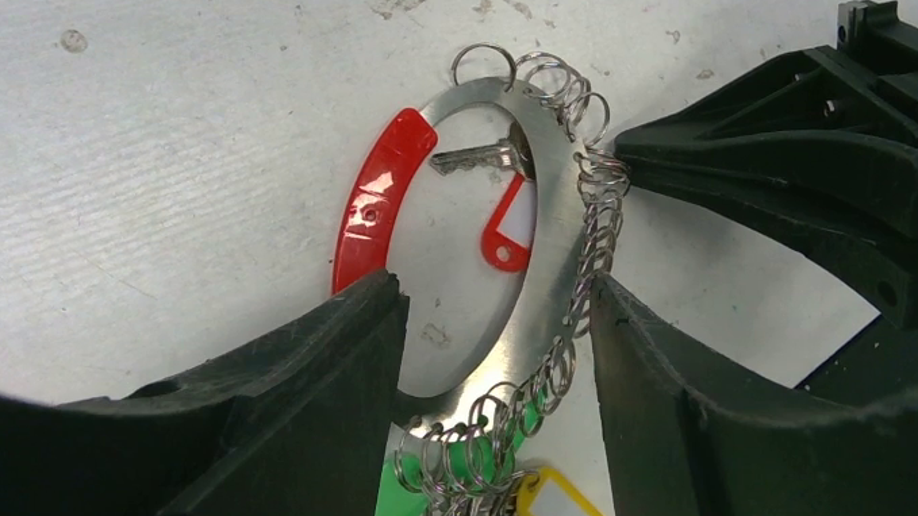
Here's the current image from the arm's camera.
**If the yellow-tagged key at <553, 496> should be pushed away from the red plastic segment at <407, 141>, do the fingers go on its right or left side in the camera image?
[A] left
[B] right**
A

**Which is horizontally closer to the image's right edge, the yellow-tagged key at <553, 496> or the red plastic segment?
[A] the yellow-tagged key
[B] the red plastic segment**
A

